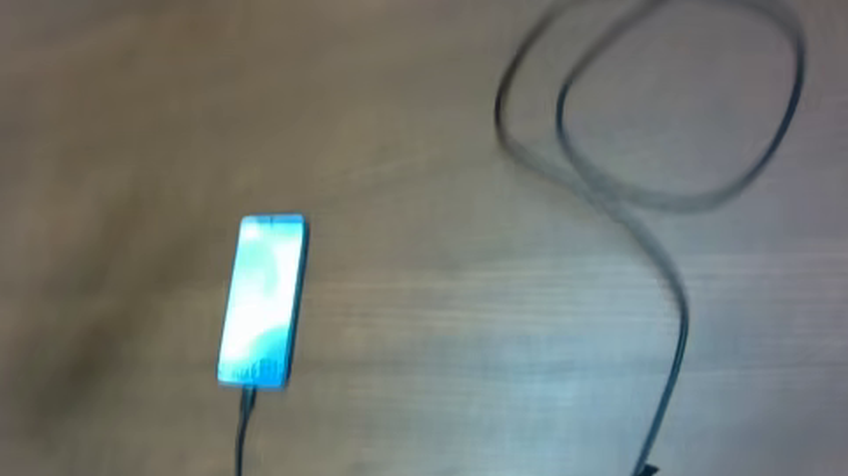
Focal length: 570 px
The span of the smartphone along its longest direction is 165 mm.
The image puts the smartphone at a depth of 545 mm.
